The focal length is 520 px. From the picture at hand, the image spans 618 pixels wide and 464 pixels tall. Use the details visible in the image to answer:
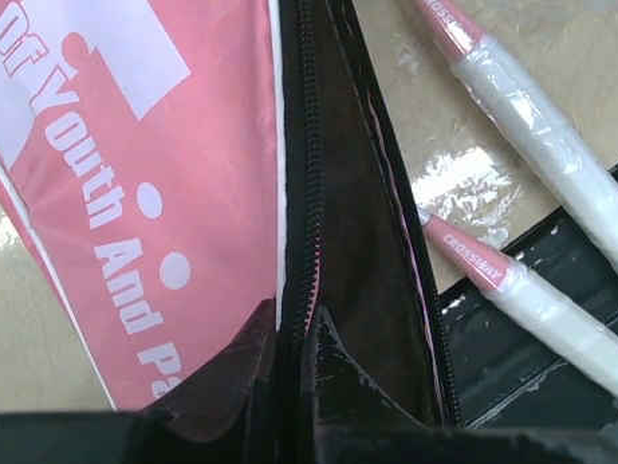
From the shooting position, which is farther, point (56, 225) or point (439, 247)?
point (439, 247)

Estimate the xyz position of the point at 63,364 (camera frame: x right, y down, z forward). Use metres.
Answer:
(-0.122, 0.066, 0.262)

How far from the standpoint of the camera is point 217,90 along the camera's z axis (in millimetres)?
168

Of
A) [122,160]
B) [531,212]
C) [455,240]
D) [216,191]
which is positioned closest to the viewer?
[216,191]

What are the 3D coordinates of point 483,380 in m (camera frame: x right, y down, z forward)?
(0.093, 0.079, 0.276)

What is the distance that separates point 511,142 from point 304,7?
16.6 cm

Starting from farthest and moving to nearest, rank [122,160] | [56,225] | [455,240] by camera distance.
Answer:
[455,240] > [56,225] > [122,160]

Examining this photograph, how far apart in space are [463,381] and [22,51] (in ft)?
0.840

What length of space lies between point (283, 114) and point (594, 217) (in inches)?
7.52

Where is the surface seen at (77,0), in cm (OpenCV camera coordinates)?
(-8.3, -8.3, 18.8)

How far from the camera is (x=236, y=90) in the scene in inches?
6.48

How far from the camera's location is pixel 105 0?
18.3 cm

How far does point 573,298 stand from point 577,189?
6.5 cm

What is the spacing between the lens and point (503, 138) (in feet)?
0.877

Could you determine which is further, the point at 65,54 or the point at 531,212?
the point at 531,212

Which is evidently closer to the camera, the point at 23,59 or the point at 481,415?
the point at 23,59

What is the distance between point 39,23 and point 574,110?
0.252m

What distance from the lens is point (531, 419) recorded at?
10.96 inches

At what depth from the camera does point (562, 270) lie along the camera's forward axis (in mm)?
274

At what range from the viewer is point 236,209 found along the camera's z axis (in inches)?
6.48

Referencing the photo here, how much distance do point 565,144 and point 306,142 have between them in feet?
0.566

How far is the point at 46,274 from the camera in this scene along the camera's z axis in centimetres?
24.9

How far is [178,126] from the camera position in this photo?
0.584 ft
